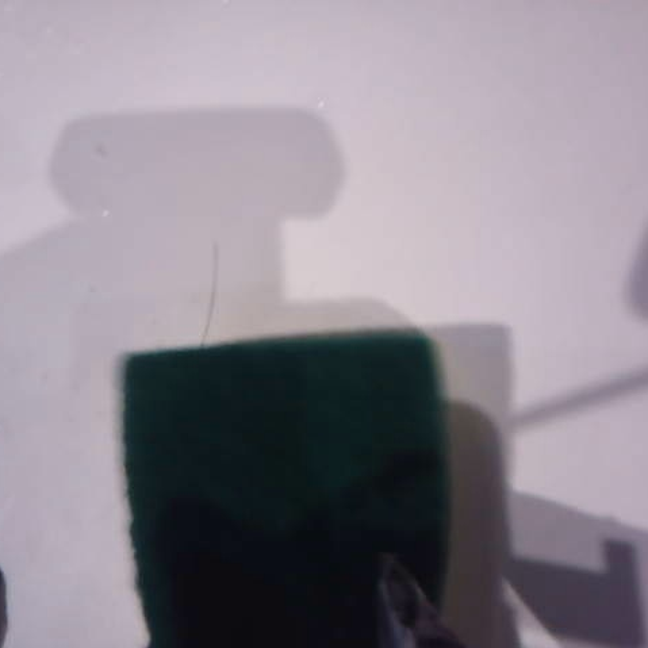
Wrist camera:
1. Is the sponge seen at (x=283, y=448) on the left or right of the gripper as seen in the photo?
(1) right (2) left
(1)
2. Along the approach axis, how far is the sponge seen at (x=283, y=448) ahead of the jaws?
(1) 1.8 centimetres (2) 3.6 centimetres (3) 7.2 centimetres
(2)
